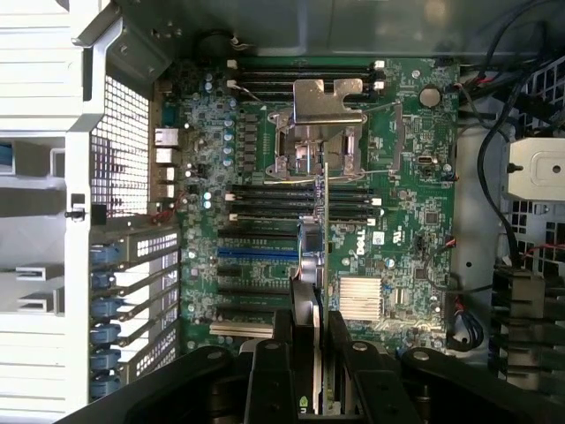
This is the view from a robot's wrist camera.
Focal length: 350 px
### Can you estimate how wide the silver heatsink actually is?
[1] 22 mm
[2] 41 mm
2

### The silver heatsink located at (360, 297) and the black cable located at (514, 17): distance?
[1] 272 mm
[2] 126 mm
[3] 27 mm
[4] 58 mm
1

